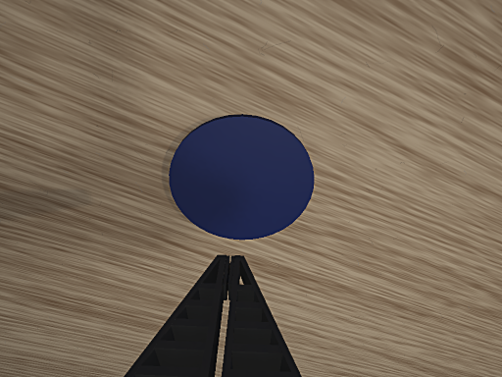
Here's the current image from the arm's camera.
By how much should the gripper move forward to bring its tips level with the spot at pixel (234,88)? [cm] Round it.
7 cm
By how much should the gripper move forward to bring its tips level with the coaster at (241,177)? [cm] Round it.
6 cm
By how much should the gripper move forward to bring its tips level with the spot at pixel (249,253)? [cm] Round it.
7 cm
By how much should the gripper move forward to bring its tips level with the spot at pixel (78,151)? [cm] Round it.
7 cm
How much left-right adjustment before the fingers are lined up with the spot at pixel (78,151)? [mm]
Left: 98 mm
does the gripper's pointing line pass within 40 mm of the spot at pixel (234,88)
No
